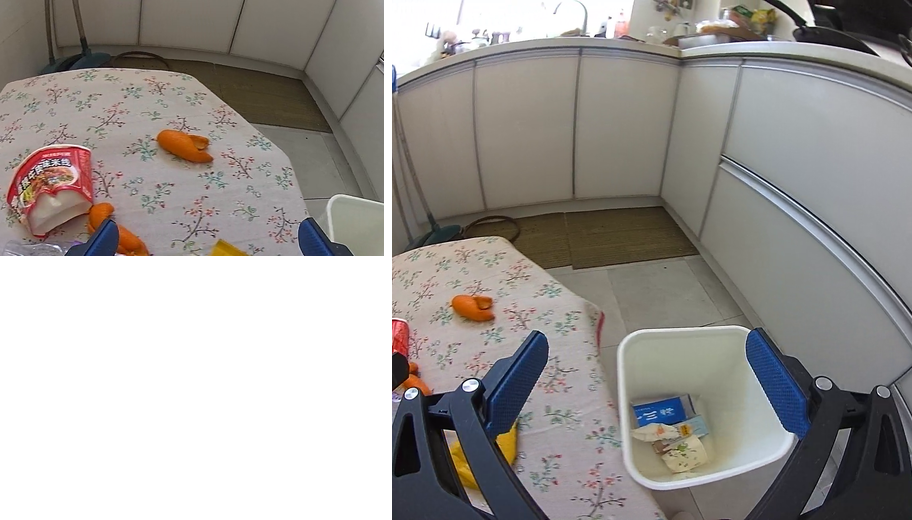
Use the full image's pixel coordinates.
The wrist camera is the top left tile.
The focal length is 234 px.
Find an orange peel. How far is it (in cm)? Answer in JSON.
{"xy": [186, 145], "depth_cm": 33.5}
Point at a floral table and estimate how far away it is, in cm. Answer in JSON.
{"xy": [172, 108], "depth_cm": 40.2}
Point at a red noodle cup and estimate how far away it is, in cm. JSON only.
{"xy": [53, 181], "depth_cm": 21.4}
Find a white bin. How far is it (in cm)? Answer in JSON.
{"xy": [367, 237], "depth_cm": 41.8}
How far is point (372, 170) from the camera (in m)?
0.65
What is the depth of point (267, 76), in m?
1.08
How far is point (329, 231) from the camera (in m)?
0.31
